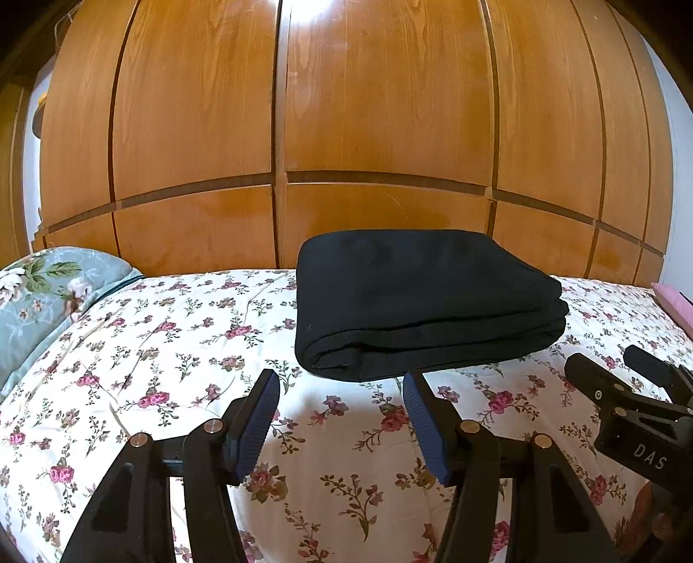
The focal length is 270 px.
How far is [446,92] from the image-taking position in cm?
32.6

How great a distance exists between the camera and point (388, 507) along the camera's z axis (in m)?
0.111

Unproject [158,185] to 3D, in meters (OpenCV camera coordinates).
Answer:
(-0.340, -0.217, 0.380)

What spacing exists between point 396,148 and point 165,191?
16.47 inches

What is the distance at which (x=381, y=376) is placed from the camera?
20.7 centimetres

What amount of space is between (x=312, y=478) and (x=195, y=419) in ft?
0.313

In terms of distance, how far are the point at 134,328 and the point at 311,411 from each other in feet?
0.810

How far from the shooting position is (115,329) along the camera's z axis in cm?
24.7

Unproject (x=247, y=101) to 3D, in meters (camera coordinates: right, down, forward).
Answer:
(-0.152, -0.329, 0.330)

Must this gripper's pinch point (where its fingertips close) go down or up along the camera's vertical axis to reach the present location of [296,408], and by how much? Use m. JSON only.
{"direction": "down", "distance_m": 0.042}

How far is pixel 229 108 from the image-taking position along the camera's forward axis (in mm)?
332

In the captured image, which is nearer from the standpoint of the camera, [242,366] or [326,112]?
[242,366]

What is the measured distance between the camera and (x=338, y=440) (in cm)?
15.6

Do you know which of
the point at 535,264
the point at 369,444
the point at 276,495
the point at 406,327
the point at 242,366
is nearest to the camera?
the point at 276,495

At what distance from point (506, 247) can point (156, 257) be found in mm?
707

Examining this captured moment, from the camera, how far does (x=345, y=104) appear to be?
0.343 m

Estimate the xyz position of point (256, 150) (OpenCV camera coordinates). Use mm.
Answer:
(-137, -248, 372)

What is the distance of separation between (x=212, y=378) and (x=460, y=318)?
211 millimetres

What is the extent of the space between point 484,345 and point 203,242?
0.466m

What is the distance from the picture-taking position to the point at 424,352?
205 millimetres

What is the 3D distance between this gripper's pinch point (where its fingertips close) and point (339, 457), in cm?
6.2

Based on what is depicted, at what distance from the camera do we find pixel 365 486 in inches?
4.89

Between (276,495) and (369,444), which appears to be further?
(369,444)

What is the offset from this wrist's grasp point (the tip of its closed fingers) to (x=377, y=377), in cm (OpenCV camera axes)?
(3.0, 2.7, 7.7)

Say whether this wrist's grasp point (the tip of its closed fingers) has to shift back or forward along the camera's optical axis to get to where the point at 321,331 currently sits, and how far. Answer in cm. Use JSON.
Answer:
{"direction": "forward", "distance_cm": 5.7}

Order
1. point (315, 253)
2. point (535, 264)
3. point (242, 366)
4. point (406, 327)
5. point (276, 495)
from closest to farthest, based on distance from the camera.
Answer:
point (276, 495) < point (406, 327) < point (242, 366) < point (315, 253) < point (535, 264)

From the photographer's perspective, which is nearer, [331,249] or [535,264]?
[331,249]
